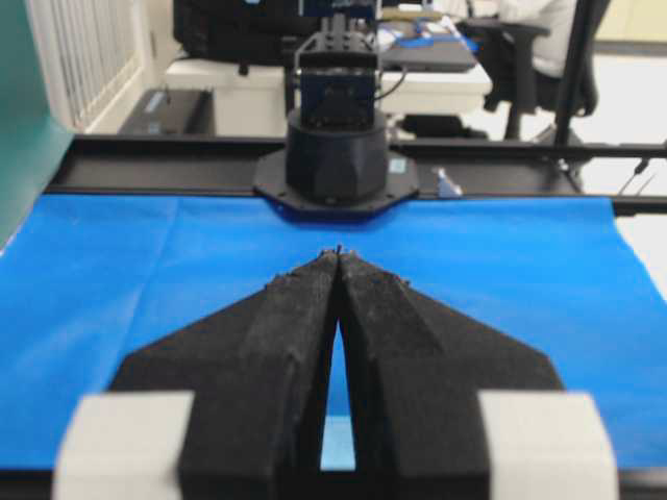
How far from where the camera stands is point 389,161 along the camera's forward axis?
892mm

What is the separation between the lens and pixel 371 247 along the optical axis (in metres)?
0.740

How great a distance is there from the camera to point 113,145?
3.139ft

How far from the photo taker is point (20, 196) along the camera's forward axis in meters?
0.796

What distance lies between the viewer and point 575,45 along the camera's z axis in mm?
926

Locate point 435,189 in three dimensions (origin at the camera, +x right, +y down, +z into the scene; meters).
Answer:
(0.147, -0.074, 0.859)

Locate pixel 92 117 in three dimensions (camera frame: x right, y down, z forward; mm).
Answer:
(-481, -270, 1387)

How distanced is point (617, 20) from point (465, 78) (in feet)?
11.037

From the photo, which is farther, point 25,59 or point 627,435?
point 25,59

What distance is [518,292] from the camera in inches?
4.95

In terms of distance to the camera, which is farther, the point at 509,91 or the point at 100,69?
the point at 509,91

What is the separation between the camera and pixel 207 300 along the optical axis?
645 millimetres

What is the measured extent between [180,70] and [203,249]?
95.4cm

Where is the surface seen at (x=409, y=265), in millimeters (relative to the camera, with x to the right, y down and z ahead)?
(93, 21, 709)

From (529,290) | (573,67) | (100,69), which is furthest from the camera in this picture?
(100,69)

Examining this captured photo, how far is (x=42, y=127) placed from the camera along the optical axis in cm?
88.3

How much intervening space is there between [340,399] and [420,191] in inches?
16.29

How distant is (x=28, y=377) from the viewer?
91mm

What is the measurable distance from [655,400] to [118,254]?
69.3cm

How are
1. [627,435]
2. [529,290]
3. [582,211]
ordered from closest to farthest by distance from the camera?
[627,435] < [529,290] < [582,211]

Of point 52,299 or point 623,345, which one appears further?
point 52,299

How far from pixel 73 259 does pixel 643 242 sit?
64.0 centimetres

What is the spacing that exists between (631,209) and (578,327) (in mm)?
803
